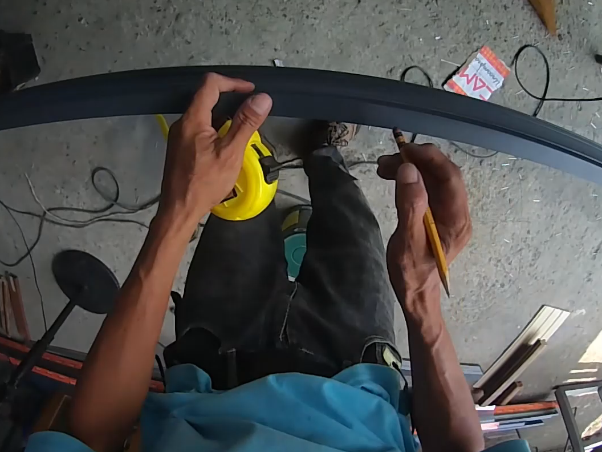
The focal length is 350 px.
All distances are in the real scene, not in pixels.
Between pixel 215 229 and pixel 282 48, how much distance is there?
0.67 meters

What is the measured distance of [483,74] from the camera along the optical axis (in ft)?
3.11

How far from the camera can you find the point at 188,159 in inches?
10.12

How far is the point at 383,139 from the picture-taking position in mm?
1091

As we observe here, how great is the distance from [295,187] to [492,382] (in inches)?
63.02

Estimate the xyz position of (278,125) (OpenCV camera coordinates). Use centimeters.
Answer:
(-7.2, -33.8, 114.1)

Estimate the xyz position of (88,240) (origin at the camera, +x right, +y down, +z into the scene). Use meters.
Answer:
(-0.896, 0.043, 1.286)

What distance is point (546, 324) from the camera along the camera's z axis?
4.689ft

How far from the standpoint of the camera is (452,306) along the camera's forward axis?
1422 mm

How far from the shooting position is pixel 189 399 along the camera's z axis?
304 mm

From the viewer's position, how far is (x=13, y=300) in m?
1.51

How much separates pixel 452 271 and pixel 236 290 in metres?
1.10

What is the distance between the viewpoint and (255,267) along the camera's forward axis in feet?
1.68

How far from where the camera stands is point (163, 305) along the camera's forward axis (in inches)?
11.00

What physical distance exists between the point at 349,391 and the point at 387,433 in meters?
0.06

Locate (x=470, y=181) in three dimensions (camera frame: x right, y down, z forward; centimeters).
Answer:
(59.8, -16.6, 112.3)
